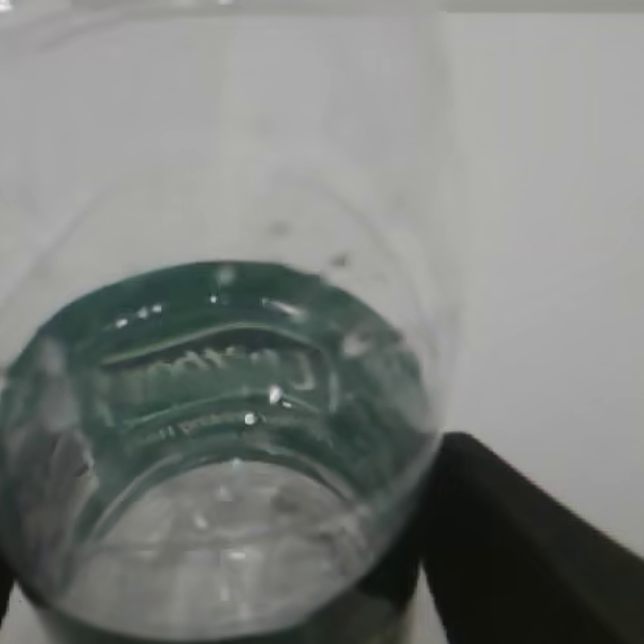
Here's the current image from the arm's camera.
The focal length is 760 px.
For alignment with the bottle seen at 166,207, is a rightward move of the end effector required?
no
